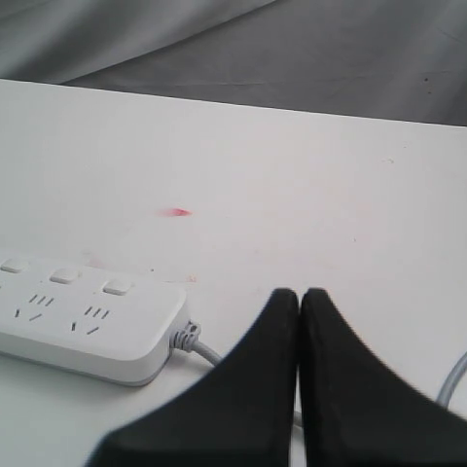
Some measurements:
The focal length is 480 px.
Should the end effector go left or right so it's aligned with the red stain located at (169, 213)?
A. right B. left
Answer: B
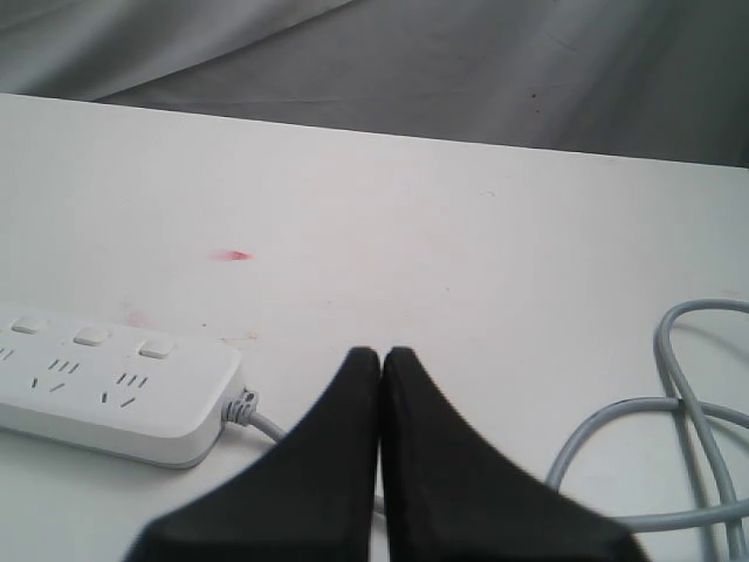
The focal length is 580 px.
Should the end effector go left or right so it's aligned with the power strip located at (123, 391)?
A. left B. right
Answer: A
